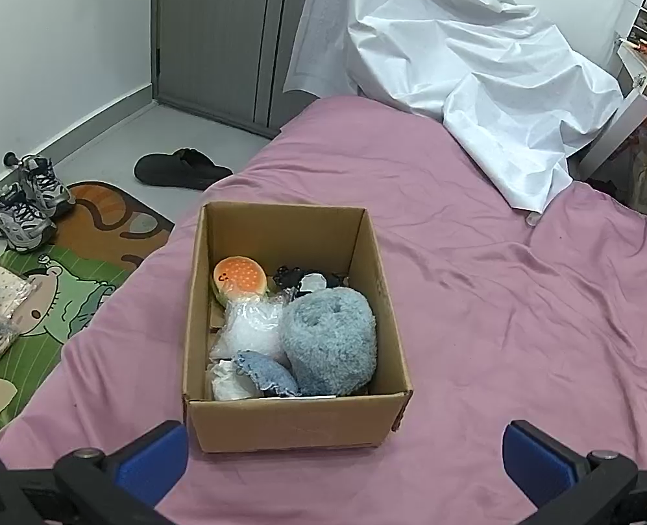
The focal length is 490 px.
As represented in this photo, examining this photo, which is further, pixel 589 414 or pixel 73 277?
pixel 73 277

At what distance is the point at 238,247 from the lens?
0.46 metres

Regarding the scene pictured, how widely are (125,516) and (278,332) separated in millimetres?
332

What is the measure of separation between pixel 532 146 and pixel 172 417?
29.96 inches

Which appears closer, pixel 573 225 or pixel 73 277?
pixel 573 225

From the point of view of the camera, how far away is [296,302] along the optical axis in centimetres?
41.5

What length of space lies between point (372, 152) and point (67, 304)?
749 mm

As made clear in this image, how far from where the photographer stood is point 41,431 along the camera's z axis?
33.6 centimetres

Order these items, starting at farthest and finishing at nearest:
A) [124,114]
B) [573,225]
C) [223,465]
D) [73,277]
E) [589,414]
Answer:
[124,114] → [73,277] → [573,225] → [589,414] → [223,465]

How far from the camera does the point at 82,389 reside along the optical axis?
36.6 centimetres

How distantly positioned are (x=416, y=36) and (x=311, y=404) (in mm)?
759

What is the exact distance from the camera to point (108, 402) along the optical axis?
364mm

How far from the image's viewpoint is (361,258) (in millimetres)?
451

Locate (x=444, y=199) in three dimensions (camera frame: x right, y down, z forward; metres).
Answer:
(0.162, -0.087, 0.637)

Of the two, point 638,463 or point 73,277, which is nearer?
point 638,463

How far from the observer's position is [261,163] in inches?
25.16

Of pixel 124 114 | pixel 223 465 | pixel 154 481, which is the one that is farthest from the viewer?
pixel 124 114

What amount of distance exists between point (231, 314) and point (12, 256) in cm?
95.6

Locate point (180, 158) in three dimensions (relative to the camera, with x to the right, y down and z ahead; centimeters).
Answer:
(-40.0, -29.6, 129.3)

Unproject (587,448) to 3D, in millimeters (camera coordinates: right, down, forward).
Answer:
(249, 171, 381)

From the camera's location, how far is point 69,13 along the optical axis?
1144 mm

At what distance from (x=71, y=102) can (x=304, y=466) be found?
4.632ft

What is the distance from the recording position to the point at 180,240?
0.52m
